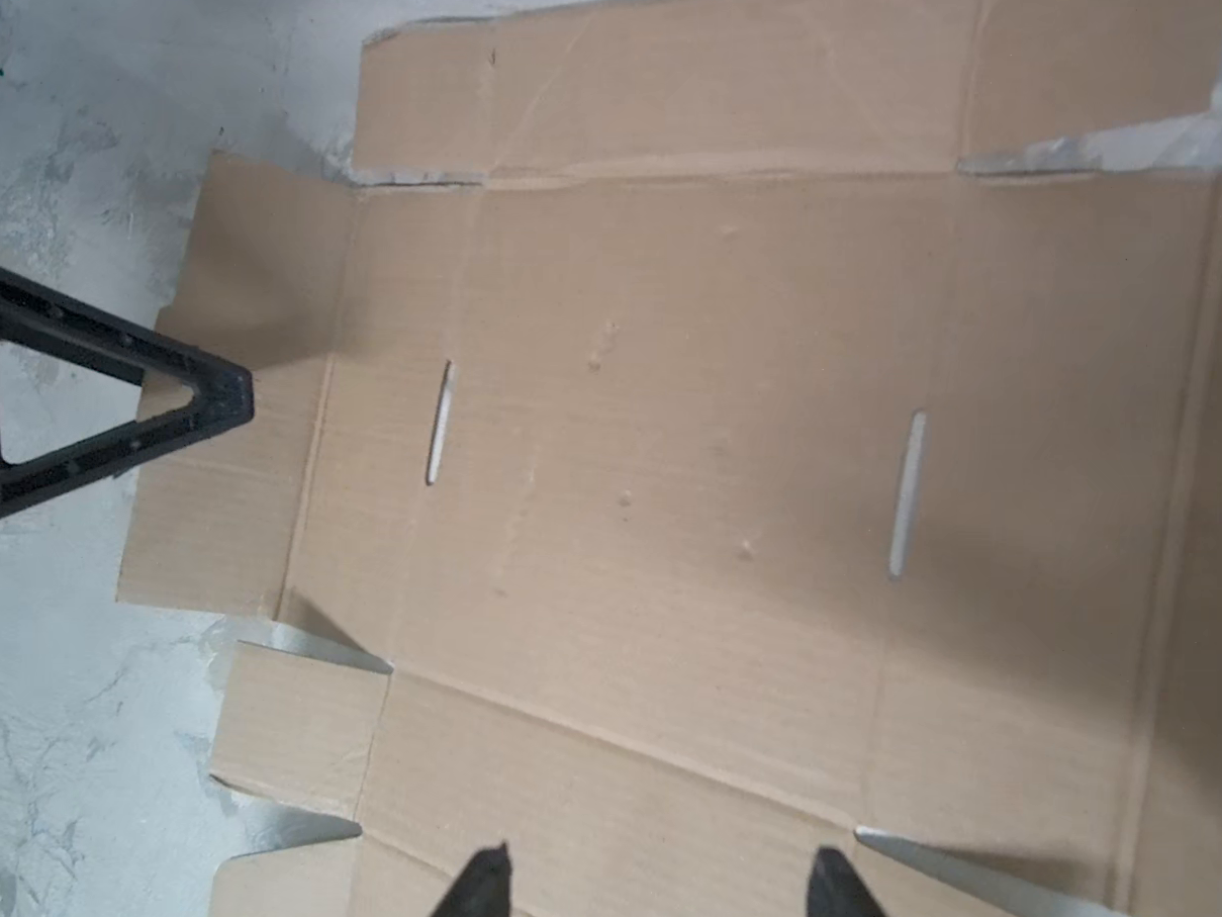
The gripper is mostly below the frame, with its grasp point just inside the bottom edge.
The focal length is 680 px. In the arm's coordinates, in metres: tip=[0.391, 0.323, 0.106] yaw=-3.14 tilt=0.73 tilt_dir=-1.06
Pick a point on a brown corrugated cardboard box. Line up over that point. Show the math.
Brown corrugated cardboard box: at (1021, 523)
Where the gripper would land: (784, 772)
Error right in the image ≈ 0.057 m
Error up in the image ≈ 0.056 m
Image right, in the arm's axes = (cos(yaw), sin(yaw)) = (cos(-3.14), sin(-3.14)) = (-1.000, -0.002)
Image up, in the arm's axes = (-sin(yaw), cos(yaw)) = (0.002, -1.000)
Move = error right × image right + error up × image up = 0.057 × (-1.000, -0.002) + 0.056 × (0.002, -1.000) = (-0.057, -0.056) m
Target = tip + move = (0.391, 0.323) + (-0.057, -0.056) = (0.334, 0.267) m
Length of the move = √((-0.057)² + (-0.056)²) = 0.080 m
Lined up to begin with (within 0.02 m)? 0.080 ≥ 0.02, so no
